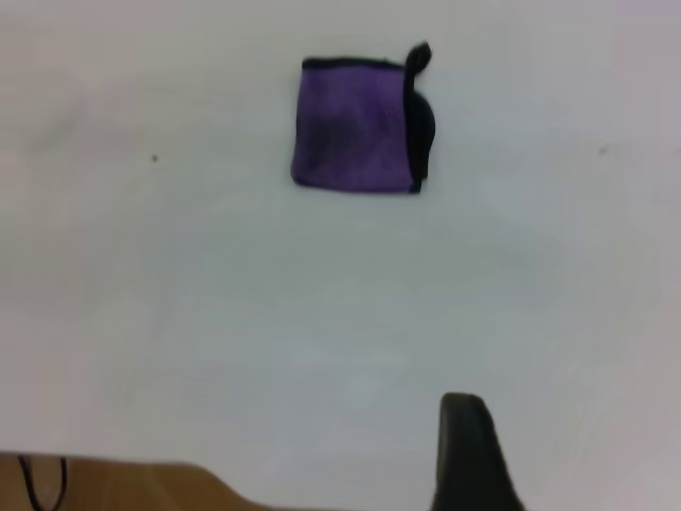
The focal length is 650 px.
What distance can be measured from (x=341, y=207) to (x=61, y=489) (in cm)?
28.9

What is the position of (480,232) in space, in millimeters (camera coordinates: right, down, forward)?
(114, -22, 505)

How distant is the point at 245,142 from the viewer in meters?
0.548

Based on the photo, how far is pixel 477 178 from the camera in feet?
1.715

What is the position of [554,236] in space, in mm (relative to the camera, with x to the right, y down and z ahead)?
(169, -19, 500)

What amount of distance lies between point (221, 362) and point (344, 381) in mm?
92

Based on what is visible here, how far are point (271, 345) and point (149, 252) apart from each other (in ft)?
0.415

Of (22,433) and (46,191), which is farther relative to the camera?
(46,191)

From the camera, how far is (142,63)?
0.584m

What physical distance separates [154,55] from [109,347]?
26.8 centimetres

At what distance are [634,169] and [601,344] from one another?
0.148 meters

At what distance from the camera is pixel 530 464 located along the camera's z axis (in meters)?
0.441

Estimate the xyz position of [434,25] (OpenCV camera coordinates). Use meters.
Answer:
(0.089, -0.210, 0.579)

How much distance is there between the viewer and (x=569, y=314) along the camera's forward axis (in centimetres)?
47.7

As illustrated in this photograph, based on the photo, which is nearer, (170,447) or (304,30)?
(170,447)

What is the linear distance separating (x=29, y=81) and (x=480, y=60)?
0.399 meters

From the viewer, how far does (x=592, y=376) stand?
0.460 meters

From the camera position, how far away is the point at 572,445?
444 millimetres

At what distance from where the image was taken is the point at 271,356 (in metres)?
0.479

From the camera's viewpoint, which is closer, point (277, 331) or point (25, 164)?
point (277, 331)

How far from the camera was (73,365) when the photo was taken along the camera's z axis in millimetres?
485
